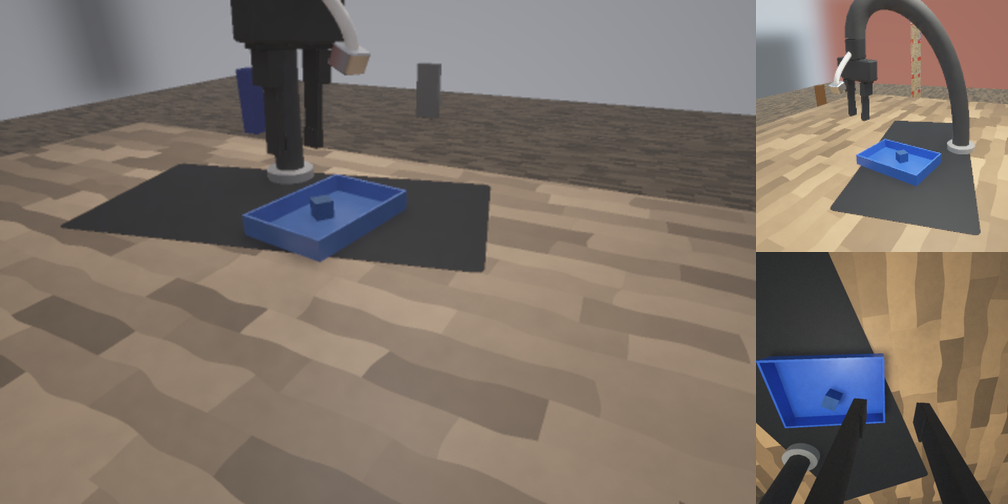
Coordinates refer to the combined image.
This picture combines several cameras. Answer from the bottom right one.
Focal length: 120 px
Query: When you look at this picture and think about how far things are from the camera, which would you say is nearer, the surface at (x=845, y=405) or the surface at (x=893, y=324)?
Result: surface at (x=893, y=324)
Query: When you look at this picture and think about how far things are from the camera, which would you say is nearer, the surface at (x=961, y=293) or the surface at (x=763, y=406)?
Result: surface at (x=961, y=293)
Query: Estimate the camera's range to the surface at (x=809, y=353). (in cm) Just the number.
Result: 23.6
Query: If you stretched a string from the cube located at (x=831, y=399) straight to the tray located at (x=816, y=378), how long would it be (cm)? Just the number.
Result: 5.8
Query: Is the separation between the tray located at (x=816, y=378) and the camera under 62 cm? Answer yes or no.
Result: Yes.
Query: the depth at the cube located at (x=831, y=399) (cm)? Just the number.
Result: 24.0
